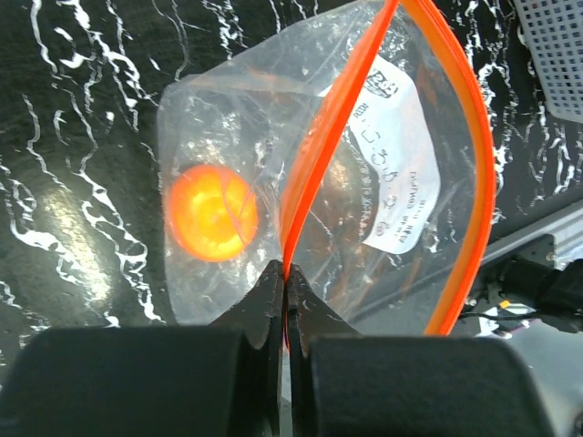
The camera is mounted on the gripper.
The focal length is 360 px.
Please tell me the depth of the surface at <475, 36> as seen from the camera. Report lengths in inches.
17.0 in
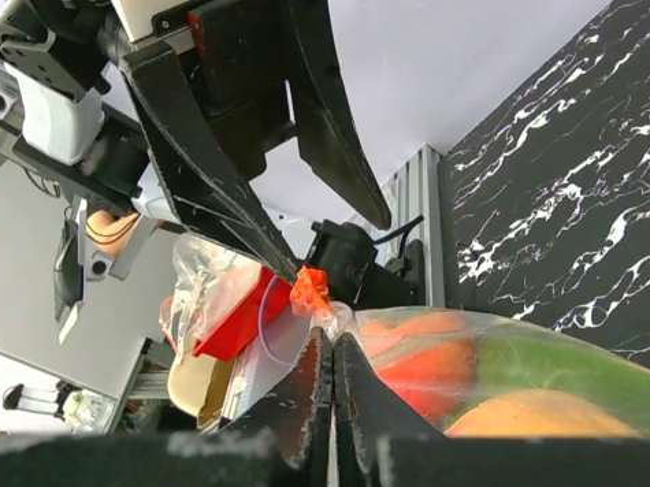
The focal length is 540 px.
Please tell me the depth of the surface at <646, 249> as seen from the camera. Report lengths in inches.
15.7 in
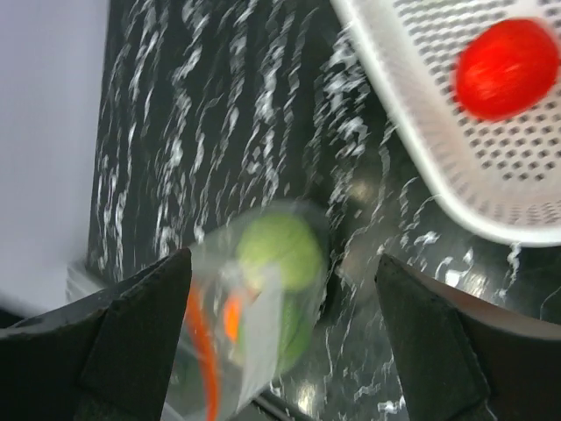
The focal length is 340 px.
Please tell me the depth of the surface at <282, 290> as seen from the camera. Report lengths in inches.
14.6 in
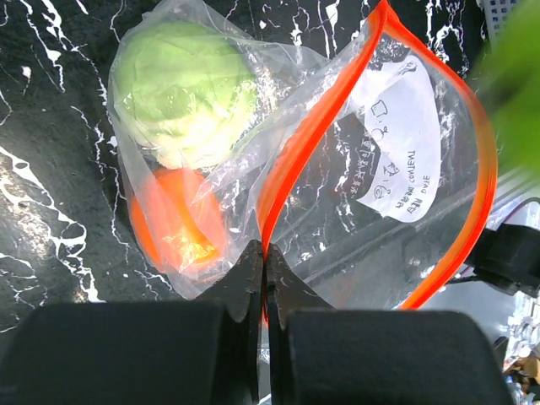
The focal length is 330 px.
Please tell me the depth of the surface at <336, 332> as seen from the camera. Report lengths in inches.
1.3 in
